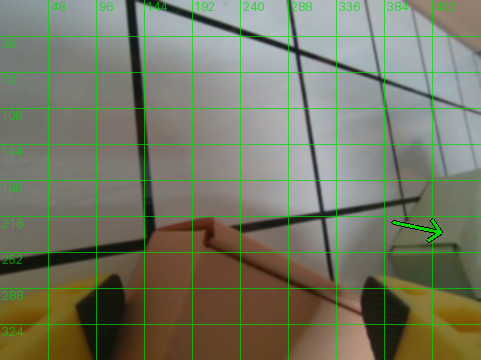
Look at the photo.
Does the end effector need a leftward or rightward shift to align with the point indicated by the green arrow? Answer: right
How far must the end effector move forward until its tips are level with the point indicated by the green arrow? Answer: 0.090 m
